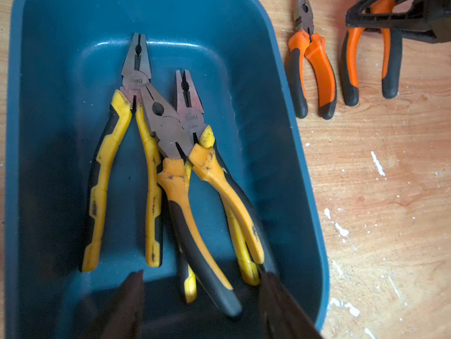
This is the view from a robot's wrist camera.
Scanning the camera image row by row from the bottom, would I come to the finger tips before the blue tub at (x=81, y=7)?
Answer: Yes.
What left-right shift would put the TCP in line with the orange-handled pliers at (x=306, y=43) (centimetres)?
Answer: Estimate: 11.4cm to the right.
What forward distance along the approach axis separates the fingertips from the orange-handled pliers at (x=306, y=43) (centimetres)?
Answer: 19.6cm or so.
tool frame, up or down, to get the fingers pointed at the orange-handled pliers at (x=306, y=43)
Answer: Move up.
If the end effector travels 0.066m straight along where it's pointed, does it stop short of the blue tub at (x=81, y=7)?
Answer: Yes
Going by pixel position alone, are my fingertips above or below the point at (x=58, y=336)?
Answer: In the frame, the fingertips are above the point at (x=58, y=336).
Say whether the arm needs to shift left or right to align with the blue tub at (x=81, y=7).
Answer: left
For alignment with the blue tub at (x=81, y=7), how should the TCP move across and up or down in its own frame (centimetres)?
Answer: Go 8.4cm to the left and 10.5cm up.
